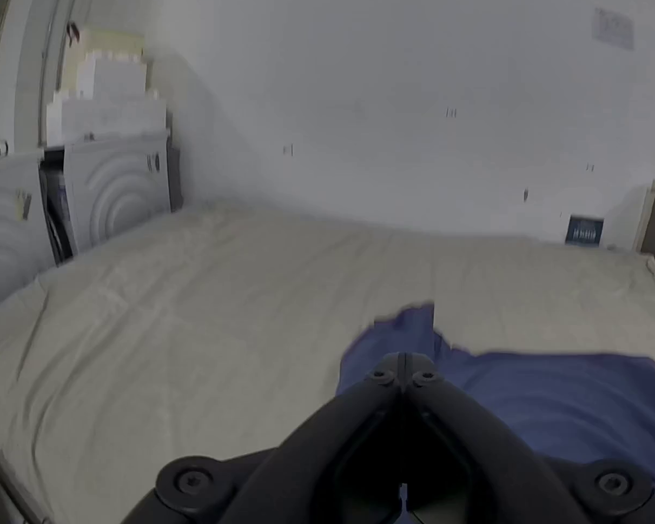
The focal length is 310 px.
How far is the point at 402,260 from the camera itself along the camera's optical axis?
84.6 cm

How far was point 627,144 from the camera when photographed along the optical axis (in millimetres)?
740

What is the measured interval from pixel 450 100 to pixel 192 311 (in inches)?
41.39

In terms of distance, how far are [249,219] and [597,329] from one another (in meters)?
1.13

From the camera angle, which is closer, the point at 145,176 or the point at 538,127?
the point at 538,127

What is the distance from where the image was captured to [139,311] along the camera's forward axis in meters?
0.59

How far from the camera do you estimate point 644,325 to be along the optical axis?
0.44 m

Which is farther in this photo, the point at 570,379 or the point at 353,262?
the point at 353,262

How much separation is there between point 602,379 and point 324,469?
572mm

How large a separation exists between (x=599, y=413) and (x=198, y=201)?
5.448 feet

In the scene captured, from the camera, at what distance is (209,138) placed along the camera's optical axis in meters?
1.32

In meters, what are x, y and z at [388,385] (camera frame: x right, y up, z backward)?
(0.017, -0.039, -0.091)

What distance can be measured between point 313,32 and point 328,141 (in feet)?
1.52

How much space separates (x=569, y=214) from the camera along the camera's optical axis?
0.95m

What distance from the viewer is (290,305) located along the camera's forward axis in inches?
25.10

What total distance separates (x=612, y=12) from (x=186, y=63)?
1943mm

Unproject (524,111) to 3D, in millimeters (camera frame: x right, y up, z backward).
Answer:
(706, 553, -864)

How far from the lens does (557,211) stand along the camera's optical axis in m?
0.96

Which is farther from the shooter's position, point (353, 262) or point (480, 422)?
point (353, 262)

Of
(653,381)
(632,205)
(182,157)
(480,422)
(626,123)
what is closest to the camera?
(480,422)

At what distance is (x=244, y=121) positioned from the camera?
1.23m

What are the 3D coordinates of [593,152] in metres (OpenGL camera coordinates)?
(1.020, 0.411, -0.818)

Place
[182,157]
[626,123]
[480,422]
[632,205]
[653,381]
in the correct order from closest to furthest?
[480,422] < [653,381] < [626,123] < [632,205] < [182,157]
